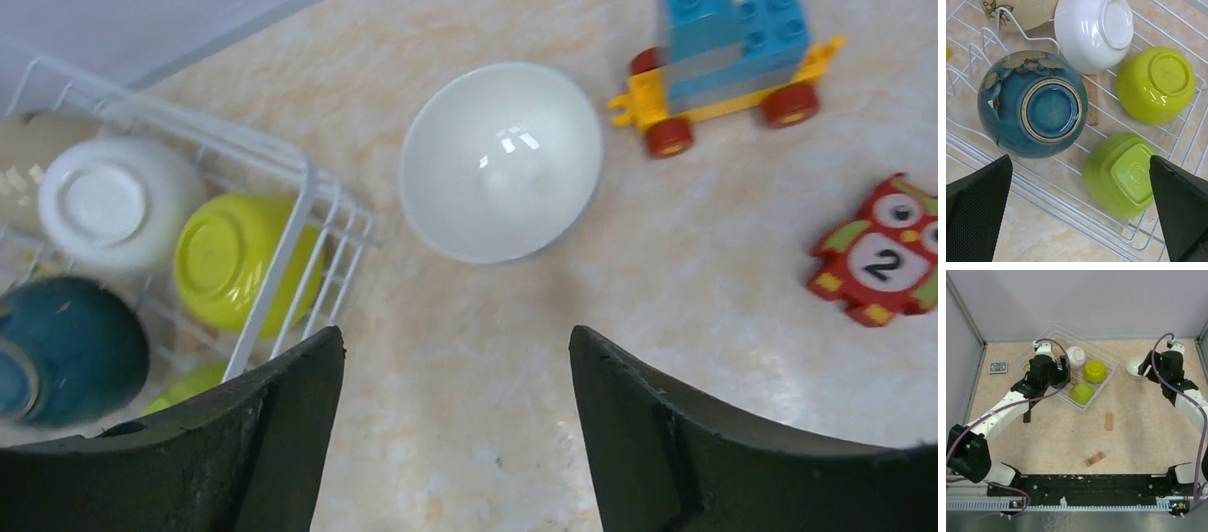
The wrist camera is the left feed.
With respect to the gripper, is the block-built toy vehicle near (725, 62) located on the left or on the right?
Right
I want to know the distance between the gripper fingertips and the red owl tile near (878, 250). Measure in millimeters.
230 millimeters
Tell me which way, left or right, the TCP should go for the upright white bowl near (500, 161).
Right
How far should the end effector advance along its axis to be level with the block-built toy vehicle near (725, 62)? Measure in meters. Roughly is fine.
0.14 meters
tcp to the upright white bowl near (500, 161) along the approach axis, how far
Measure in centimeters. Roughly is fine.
18 centimeters
